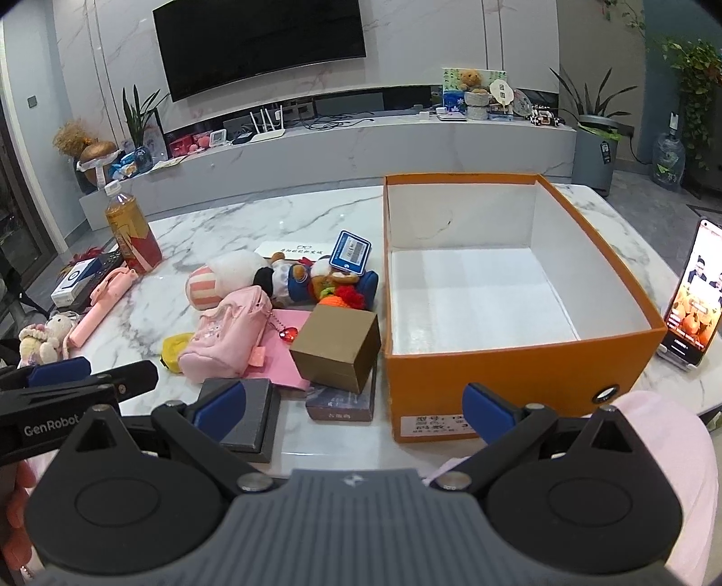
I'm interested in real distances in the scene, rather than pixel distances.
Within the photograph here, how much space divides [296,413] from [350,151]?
1681 mm

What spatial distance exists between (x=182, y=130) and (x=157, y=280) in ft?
6.321

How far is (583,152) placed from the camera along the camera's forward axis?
1408 millimetres

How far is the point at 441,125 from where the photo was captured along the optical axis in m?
1.572

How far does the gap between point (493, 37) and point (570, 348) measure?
2.075 m

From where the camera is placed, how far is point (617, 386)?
0.680 ft

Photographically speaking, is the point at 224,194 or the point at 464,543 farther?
the point at 224,194

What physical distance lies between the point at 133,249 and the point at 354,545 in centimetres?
63.0

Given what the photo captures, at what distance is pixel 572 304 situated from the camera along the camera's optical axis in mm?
329

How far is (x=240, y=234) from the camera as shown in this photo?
59.8cm

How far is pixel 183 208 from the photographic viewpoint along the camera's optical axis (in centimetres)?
192.2

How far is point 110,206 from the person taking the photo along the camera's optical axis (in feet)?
1.515

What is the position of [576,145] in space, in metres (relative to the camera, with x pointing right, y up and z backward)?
(1.259, 0.899, -1.455)

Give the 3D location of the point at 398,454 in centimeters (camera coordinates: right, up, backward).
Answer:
(3.7, -12.5, -26.1)

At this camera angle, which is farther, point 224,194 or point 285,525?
point 224,194

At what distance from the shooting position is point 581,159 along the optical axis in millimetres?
1443

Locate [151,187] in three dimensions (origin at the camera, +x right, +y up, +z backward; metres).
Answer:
(-1.337, 0.766, -1.843)

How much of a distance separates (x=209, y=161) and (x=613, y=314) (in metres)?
2.050

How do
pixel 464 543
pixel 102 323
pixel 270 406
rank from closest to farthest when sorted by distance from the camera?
pixel 464 543
pixel 270 406
pixel 102 323

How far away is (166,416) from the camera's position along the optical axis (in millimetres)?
75

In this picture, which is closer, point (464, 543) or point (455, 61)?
point (464, 543)

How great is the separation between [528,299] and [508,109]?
1.772m

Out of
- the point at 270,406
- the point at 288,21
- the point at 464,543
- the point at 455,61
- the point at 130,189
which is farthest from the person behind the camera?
the point at 130,189
